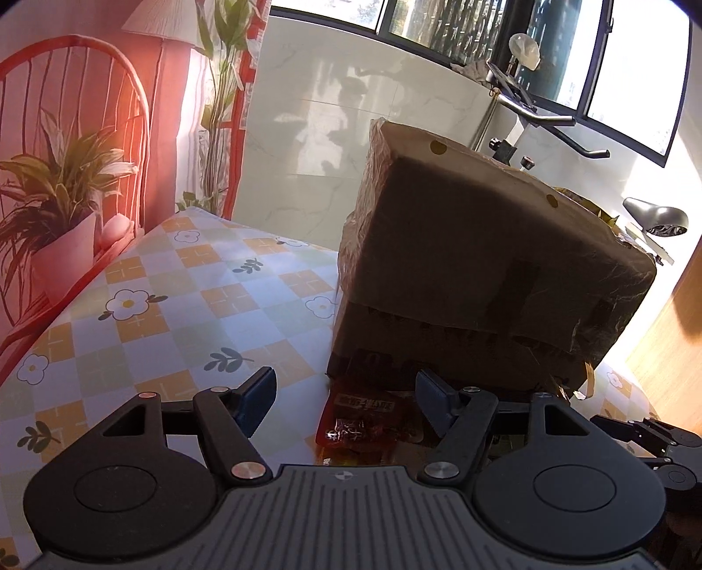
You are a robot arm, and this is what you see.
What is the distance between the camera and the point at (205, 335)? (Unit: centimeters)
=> It's about 31.7 cm away.
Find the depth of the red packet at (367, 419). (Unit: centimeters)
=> Depth: 27.4 cm.
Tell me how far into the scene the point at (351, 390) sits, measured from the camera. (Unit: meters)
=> That's 0.290 m.
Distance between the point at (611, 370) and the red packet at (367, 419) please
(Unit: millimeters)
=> The distance is about 493 mm.
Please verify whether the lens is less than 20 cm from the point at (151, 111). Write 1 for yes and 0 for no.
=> 0
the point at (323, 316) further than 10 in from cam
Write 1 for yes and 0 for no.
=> 1
